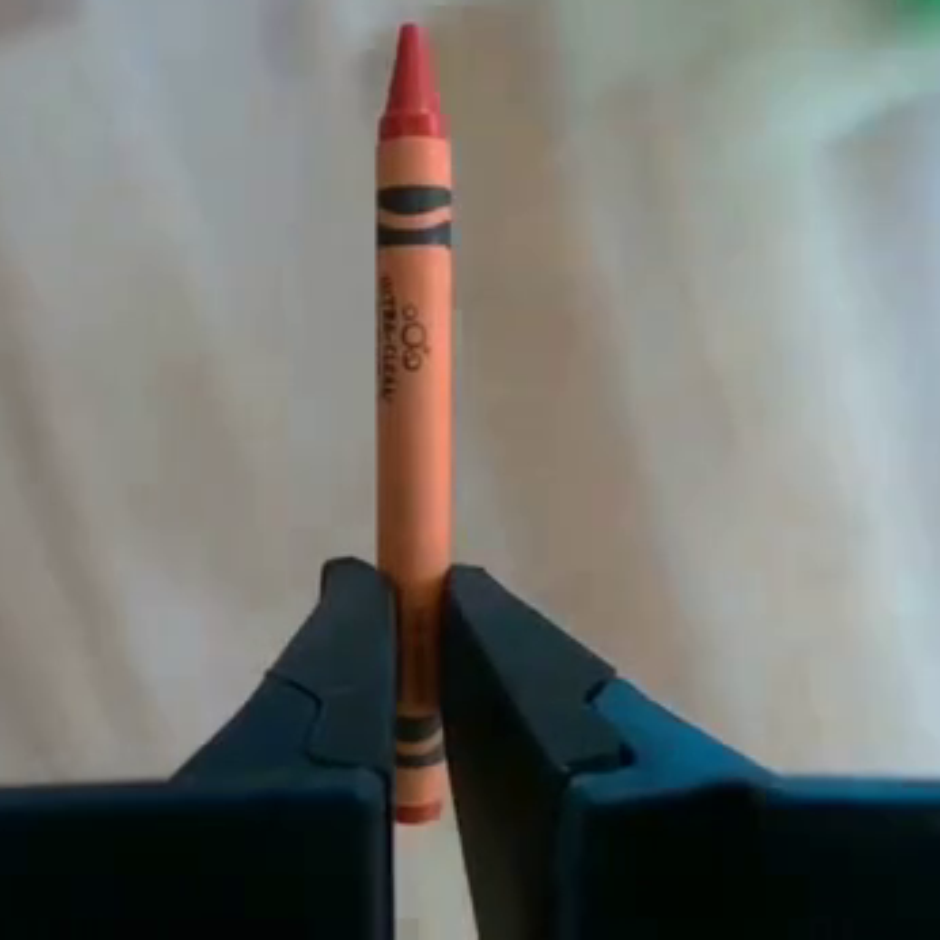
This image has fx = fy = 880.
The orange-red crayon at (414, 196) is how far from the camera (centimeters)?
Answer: Estimated at 9.3 cm.
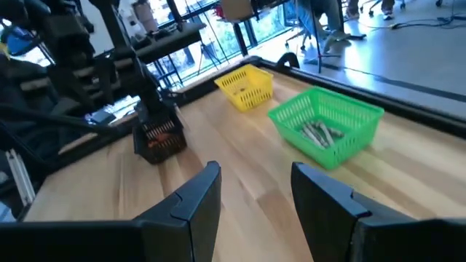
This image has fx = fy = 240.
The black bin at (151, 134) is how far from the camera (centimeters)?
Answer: Estimated at 61.7 cm.
